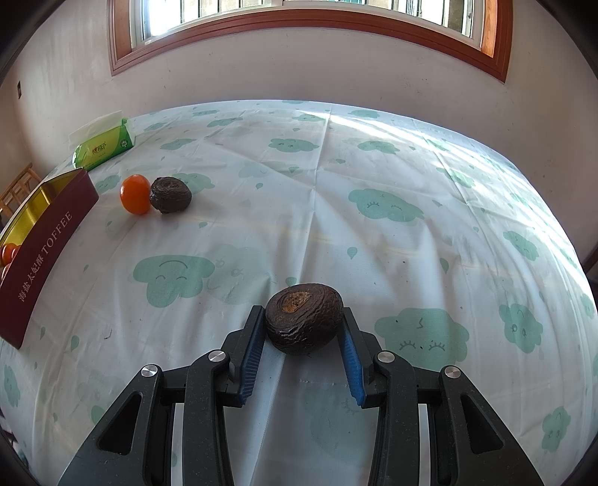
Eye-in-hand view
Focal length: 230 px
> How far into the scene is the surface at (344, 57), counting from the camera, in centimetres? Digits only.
48.4
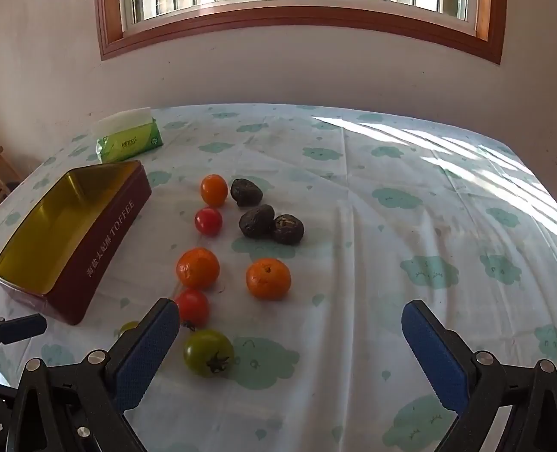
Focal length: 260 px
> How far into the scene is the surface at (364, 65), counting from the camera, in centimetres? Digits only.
67.4
